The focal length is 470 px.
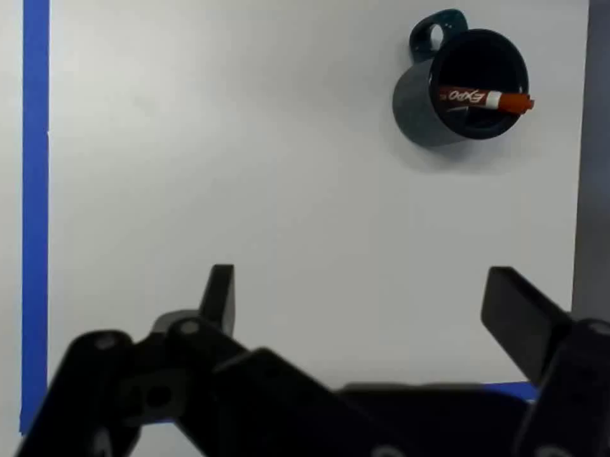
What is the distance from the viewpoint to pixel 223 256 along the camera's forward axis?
19.13 inches

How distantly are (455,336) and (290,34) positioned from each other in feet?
1.274

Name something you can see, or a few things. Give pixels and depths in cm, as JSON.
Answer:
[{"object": "leaning red marker", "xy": [485, 100], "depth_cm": 46.3}]

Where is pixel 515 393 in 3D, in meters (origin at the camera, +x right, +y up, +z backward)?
(0.254, -0.200, -0.586)

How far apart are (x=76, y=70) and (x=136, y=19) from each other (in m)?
0.078

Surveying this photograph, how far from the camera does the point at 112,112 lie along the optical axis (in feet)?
1.479

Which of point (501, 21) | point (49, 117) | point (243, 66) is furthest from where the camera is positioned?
point (501, 21)

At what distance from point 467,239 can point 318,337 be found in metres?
0.209

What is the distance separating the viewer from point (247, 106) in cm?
48.5

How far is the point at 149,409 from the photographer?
0.111m

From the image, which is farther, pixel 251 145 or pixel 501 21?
pixel 501 21

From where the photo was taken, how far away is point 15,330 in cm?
43.8

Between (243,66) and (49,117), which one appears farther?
(243,66)

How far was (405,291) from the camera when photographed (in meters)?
0.540

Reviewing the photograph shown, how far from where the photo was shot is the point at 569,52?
576 millimetres

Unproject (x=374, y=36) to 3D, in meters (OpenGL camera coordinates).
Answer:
(0.075, 0.209, -0.516)

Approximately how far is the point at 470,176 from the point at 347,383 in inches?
10.85

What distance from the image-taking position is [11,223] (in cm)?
43.2
